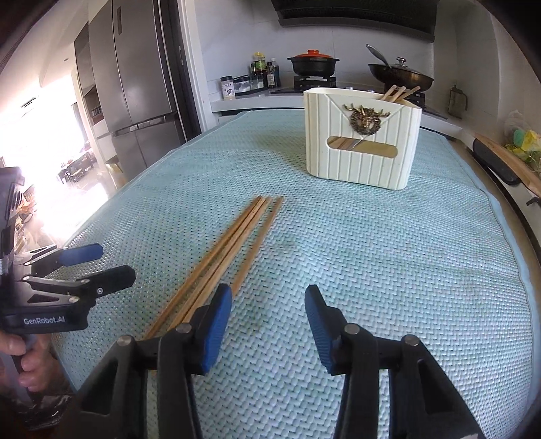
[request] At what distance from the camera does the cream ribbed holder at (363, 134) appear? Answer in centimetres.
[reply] Somewhere near 22.2 cm.
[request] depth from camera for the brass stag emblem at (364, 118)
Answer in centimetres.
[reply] 20.5 cm.
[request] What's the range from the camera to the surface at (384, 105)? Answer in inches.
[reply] That's 7.2 in.
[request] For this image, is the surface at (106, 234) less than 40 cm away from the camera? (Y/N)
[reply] Y
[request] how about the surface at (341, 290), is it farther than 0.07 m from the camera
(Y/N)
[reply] Y
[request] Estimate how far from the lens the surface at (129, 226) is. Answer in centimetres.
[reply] I'd estimate 26.3 cm.
